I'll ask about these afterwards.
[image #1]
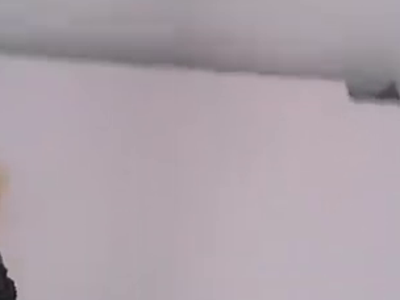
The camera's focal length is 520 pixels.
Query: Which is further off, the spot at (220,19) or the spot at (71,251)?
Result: spot at (220,19)
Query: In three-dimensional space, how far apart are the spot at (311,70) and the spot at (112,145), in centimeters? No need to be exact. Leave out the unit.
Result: 25
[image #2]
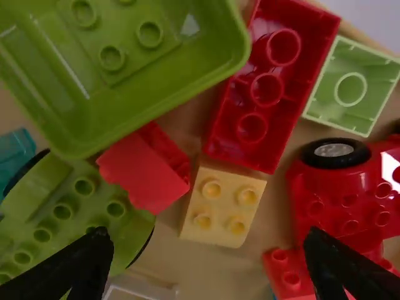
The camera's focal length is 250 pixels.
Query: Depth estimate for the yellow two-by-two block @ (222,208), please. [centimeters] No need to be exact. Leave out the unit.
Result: 12
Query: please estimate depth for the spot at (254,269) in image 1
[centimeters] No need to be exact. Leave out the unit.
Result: 41
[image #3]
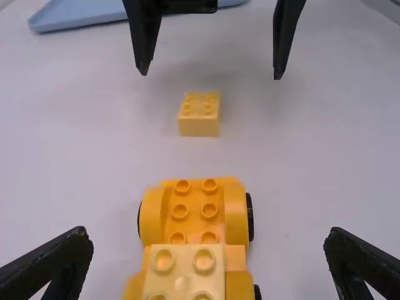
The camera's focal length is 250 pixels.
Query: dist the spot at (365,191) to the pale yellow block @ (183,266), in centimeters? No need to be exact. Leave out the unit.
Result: 13
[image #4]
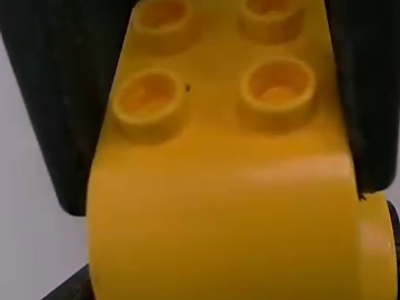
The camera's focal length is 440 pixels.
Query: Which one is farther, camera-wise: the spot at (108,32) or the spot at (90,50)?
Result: spot at (108,32)
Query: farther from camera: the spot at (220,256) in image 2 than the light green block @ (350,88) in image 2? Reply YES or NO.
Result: YES
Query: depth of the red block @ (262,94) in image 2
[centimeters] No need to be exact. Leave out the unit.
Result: 10
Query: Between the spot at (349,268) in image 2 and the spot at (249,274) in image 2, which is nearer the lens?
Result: spot at (349,268) in image 2
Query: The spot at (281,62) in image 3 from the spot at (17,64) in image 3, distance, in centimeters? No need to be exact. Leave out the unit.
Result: 37
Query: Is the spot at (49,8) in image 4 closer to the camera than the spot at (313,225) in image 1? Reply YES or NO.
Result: YES
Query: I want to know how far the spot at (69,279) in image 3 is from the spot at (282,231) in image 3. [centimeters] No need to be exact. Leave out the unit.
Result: 11
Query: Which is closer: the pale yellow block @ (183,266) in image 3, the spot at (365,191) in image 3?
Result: pale yellow block @ (183,266) in image 3
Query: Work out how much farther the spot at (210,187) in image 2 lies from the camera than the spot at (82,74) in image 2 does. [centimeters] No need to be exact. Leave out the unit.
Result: 3
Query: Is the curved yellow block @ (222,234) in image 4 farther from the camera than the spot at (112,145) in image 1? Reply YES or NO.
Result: NO
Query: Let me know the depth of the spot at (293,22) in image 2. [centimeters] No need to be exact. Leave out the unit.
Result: 9
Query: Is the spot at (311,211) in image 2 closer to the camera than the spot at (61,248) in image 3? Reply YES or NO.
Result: NO
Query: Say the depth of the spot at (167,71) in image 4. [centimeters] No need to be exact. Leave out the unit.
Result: 6
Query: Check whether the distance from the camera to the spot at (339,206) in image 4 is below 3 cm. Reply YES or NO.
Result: NO
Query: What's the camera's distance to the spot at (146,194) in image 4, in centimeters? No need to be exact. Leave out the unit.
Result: 6
